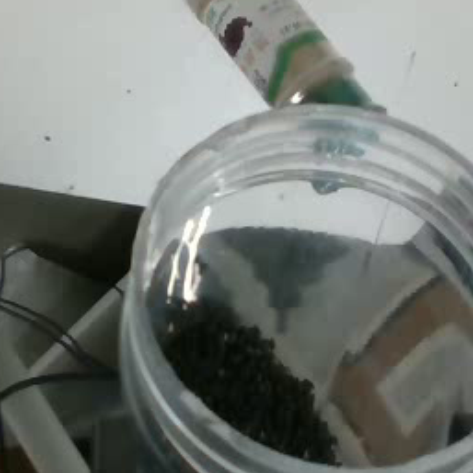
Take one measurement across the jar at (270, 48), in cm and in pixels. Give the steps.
Real size ≈ 3.4 cm
Endpoints: (243, 71), (307, 18)
Size in the image = sqrt((307 - 243)^2 + (71 - 18)^2) = 83 px
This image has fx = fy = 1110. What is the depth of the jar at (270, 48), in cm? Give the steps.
Depth = focal length * real size / size in the image = 1110 * 3.4 / 83 = 45.5 cm
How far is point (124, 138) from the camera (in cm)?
56.5
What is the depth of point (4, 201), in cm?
157.8
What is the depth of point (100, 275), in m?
1.905
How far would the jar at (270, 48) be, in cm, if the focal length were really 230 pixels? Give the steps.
Depth = focal length * real size / size in the image = 230 * 3.4 / 83 = 9.4 cm
